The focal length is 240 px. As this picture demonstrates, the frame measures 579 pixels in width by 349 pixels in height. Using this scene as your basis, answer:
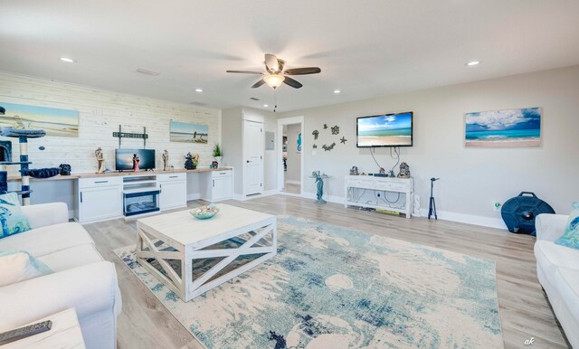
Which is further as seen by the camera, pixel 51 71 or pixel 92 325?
pixel 51 71

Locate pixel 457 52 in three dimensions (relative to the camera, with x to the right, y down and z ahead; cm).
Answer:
(207, -150, 300)

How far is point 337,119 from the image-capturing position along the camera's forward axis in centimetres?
593

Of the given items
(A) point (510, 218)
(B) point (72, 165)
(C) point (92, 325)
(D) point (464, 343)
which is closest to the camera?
(C) point (92, 325)

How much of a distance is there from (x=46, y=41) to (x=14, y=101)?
2.04 meters

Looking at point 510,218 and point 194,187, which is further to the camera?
point 194,187

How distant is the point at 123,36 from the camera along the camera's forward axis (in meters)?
2.65

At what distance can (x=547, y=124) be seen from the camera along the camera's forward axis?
3.62 meters

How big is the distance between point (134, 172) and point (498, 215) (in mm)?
6652

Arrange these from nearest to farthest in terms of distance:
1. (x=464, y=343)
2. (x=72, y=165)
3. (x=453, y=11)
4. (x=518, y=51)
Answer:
(x=464, y=343) < (x=453, y=11) < (x=518, y=51) < (x=72, y=165)

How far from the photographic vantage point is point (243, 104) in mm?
5988

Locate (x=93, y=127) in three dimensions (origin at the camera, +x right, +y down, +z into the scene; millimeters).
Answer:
(-3749, -909, 4641)

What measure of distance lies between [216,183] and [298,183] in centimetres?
393

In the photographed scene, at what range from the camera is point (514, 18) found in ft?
7.42

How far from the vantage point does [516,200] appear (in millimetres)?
3738

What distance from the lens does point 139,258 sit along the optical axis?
2.64m

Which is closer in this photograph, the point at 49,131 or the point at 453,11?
the point at 453,11

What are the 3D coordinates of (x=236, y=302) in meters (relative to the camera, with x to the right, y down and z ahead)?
(-0.43, 1.05, 1.98)

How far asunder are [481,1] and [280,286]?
299 cm

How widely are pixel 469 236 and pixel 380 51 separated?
116 inches

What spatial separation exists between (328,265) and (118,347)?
6.07 feet

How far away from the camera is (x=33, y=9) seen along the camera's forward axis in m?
2.17

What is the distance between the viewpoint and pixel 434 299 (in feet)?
6.64
